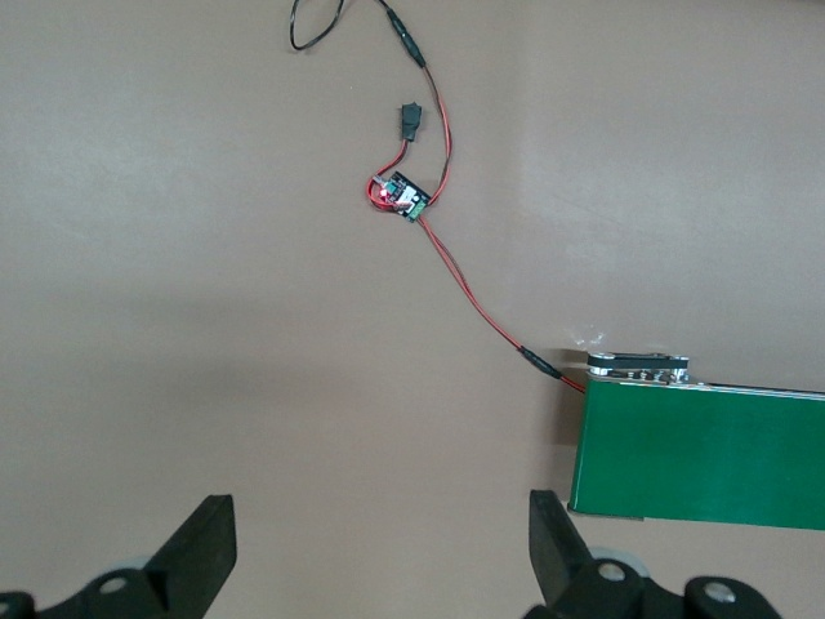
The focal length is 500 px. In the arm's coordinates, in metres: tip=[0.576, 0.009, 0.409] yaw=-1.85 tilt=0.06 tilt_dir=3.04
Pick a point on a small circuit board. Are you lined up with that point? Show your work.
Small circuit board: pixel (405, 194)
Where the gripper would land: (403, 314)
Offset right in the image ≈ 0.004 m
Offset up in the image ≈ 0.134 m
Image right, in the arm's axes = (cos(yaw), sin(yaw)) = (cos(-1.85), sin(-1.85)) = (-0.276, -0.961)
Image up, in the arm's axes = (-sin(yaw), cos(yaw)) = (0.961, -0.276)
Move = offset right × image right + offset up × image up = 0.004 × (-0.276, -0.961) + 0.134 × (0.961, -0.276) = (0.128, -0.041) m
New position = tip + move = (0.576, 0.009) + (0.128, -0.041) = (0.704, -0.032) m
Length of the move = √(0.128² + (-0.041)²) = 0.134 m
Lined up (within 0.02 m)? 0.134 ≥ 0.02, so no
